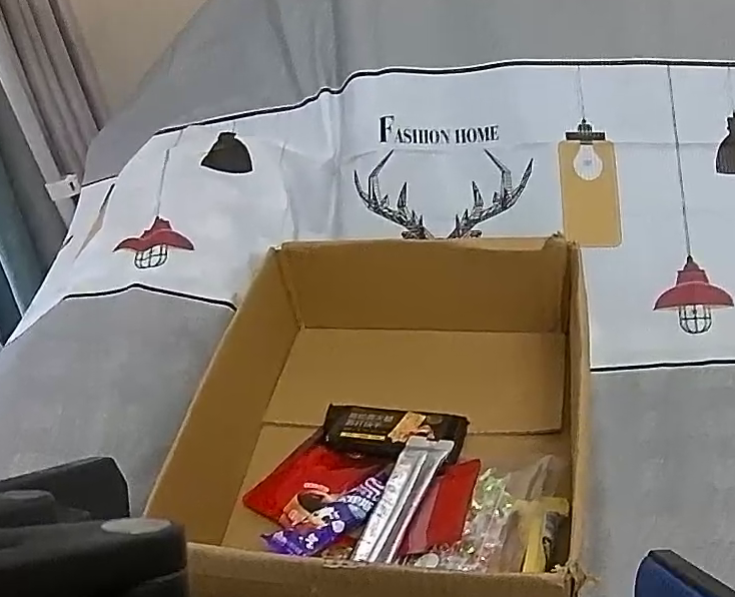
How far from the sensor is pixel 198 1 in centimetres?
108.5

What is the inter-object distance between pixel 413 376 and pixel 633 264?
0.251m

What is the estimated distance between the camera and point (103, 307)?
2.046 ft

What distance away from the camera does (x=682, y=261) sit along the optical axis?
70.4 cm

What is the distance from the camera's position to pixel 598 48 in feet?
2.444

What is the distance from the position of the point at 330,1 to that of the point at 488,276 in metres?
0.399

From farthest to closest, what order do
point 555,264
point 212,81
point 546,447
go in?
point 212,81
point 555,264
point 546,447

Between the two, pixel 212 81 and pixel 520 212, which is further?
pixel 212 81

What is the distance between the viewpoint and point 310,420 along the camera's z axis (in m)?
0.659

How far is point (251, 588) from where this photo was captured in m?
0.449

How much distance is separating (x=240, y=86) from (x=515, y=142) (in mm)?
344

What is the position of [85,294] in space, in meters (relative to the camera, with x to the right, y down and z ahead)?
(-0.253, -0.007, 0.640)

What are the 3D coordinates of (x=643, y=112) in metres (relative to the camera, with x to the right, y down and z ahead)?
(0.286, -0.200, 0.732)

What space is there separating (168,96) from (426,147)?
1.177 ft

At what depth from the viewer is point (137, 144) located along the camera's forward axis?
36.44 inches

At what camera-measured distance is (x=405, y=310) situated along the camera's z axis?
0.718 m

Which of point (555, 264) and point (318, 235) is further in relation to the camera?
point (318, 235)

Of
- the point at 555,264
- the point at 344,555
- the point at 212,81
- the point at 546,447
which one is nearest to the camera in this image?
the point at 344,555

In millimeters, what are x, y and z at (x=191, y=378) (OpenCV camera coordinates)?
(-143, 63, 593)

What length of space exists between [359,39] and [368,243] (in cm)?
27.7

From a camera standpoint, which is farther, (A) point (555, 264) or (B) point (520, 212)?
(B) point (520, 212)

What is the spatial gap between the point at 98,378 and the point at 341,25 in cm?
49.2

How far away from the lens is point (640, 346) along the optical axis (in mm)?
692
